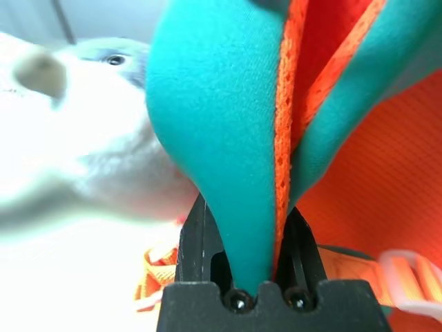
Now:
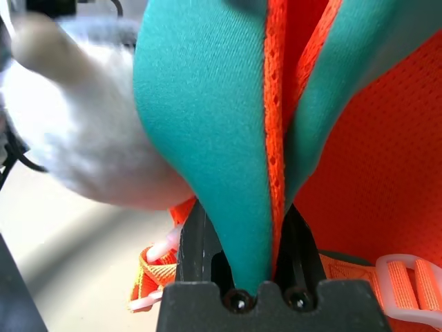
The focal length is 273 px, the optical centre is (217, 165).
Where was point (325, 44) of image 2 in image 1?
moved
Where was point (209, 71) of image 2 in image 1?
moved
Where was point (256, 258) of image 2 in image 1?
moved
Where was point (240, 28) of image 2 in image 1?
moved
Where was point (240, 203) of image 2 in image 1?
moved
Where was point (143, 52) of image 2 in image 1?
moved
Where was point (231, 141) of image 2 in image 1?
moved
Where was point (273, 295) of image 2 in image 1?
on the gripper
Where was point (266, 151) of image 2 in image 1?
moved
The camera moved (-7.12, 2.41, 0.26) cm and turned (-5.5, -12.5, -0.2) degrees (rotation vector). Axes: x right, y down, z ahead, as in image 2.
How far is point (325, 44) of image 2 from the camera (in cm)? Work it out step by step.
Same point in image 1: it moved, so can't triangulate
Depth by eye ≈ 6.1 cm
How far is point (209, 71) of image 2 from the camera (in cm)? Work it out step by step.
Same point in image 1: it moved, so can't triangulate
Depth by eye ≈ 6.2 cm
